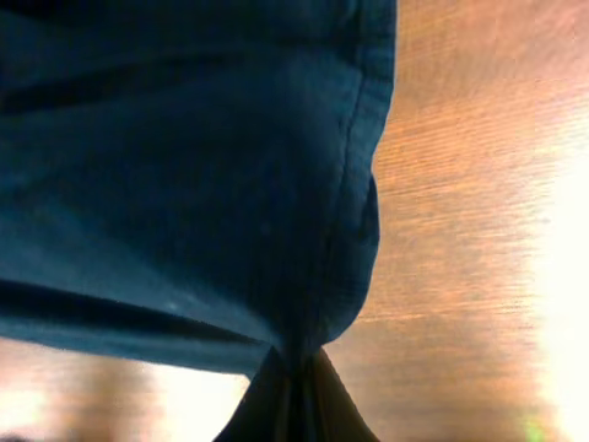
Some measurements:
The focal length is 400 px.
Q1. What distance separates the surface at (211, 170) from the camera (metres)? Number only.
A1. 0.214

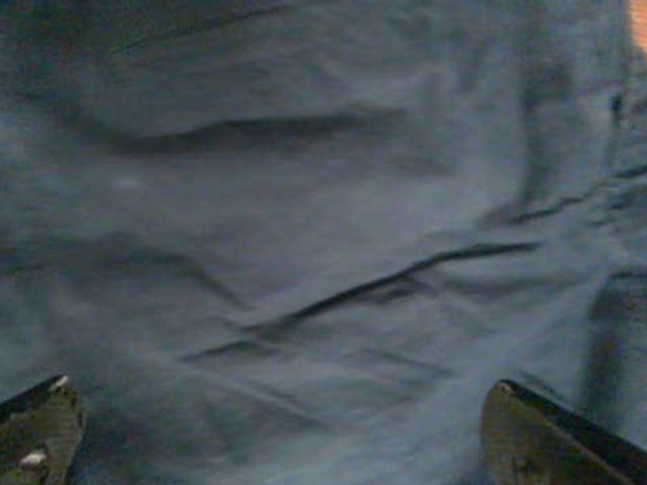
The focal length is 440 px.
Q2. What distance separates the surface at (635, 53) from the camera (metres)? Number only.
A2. 0.212

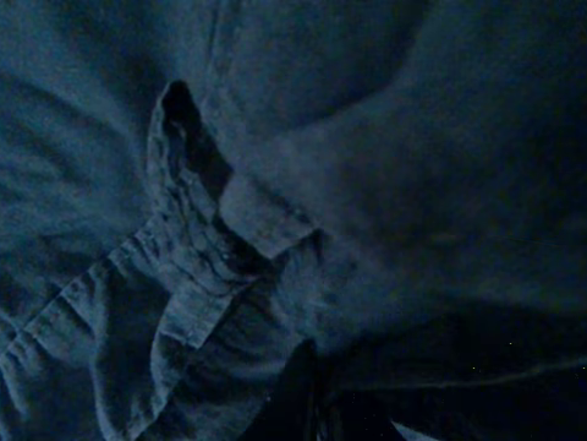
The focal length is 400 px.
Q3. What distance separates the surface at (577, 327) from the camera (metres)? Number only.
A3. 0.098

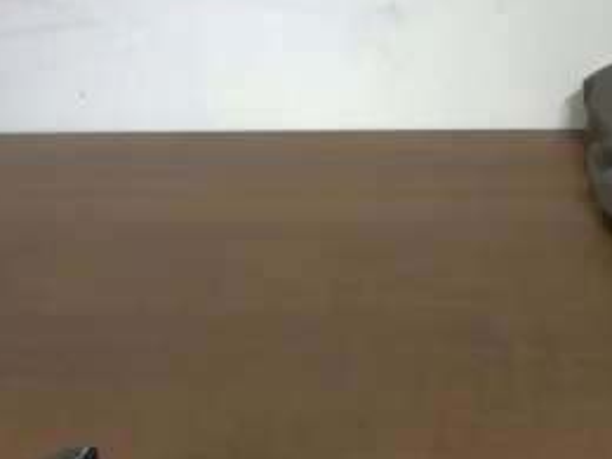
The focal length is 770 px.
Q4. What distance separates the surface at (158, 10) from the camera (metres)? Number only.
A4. 0.633

